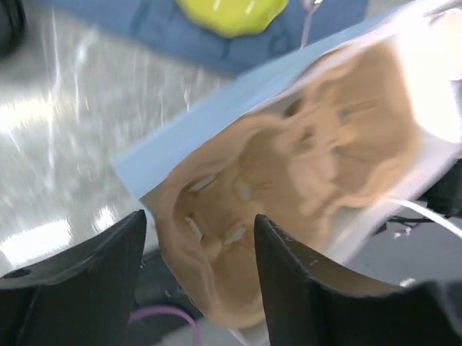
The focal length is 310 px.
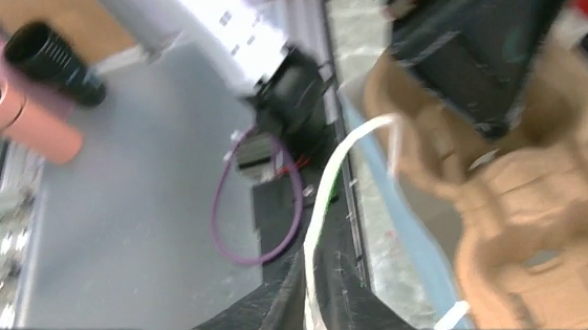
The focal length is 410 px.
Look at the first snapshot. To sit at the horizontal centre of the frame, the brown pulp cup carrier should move left.
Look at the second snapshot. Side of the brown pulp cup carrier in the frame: right.
